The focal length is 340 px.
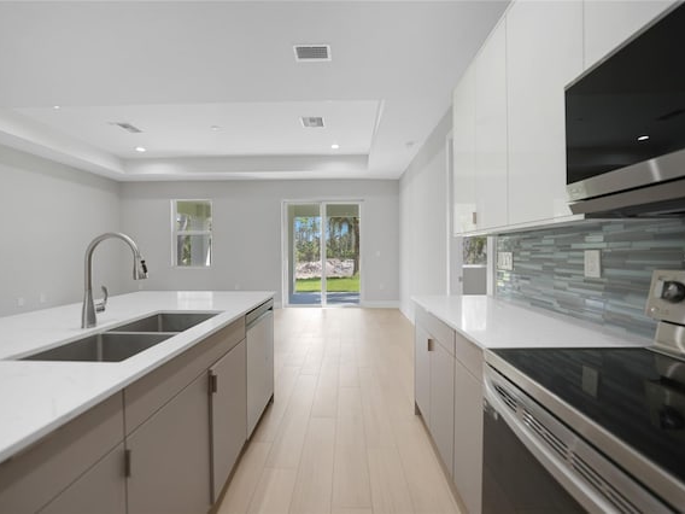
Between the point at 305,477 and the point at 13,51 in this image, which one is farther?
the point at 13,51

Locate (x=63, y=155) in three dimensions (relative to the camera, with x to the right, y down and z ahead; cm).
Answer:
(-452, -165, 553)

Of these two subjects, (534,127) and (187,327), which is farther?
(187,327)

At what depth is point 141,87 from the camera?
324 cm

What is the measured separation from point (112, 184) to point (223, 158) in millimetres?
2788

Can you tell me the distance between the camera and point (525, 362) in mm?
993

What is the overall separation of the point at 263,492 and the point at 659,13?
2329 millimetres

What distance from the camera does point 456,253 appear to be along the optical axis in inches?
147

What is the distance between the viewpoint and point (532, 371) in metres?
0.92

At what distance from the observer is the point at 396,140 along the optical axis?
4.75 m

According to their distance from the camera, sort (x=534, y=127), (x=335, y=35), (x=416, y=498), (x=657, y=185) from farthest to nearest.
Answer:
(x=335, y=35) > (x=416, y=498) > (x=534, y=127) > (x=657, y=185)

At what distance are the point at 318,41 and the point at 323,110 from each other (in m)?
1.87

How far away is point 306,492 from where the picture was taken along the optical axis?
1735 mm

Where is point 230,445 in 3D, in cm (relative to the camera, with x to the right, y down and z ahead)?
(-57, 96, 173)

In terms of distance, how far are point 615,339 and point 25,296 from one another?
738 centimetres

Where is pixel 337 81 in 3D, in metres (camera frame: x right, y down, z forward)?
(-0.05, -1.59, 3.11)

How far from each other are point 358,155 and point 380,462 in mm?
5552

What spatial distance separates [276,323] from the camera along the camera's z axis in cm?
571

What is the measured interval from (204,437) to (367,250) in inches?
242

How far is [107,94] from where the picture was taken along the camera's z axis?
3370 mm

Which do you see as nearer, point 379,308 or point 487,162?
point 487,162

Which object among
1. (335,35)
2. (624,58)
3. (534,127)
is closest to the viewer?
(624,58)

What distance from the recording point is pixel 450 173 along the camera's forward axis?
3.76 metres
